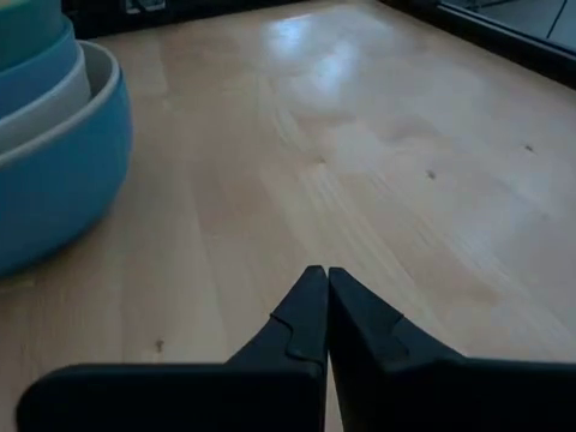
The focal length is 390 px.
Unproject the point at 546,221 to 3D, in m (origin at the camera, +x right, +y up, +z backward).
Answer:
(0.132, -0.003, -0.201)

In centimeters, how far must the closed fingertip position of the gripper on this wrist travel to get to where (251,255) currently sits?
9.3

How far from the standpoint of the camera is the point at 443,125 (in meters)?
0.28

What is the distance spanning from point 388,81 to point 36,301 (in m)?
0.30

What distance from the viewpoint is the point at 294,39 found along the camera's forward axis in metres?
0.44

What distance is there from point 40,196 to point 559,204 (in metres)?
0.26

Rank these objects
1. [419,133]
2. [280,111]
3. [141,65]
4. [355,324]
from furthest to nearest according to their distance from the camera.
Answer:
1. [141,65]
2. [280,111]
3. [419,133]
4. [355,324]

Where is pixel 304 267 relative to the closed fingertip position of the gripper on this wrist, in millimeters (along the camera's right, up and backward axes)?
(-1, -6, -81)

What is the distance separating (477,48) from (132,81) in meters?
0.34

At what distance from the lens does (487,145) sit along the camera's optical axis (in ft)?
0.83

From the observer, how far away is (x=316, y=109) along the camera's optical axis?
1.016 ft

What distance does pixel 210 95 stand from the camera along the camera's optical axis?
34.7 centimetres

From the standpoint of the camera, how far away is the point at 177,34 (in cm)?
49.1

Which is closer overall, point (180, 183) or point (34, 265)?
point (34, 265)

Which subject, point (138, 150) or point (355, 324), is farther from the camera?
point (138, 150)

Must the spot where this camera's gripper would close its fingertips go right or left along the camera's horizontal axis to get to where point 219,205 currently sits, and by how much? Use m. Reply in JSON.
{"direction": "left", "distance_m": 0.050}

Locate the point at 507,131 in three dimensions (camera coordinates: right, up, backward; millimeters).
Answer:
(148, 57, -266)

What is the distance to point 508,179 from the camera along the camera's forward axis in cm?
22.8

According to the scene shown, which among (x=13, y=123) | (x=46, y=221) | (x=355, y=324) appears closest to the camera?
(x=355, y=324)

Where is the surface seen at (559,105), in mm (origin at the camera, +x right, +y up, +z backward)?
(198, 81, -286)

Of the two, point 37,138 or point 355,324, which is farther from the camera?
point 37,138

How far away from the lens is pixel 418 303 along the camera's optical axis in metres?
0.17

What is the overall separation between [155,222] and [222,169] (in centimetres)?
5.9

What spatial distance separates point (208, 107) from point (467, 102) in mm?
207

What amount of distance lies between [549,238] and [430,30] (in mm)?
319

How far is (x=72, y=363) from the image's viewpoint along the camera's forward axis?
159mm

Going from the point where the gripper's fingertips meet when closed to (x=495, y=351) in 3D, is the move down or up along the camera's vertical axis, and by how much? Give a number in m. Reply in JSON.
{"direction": "down", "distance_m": 0.033}
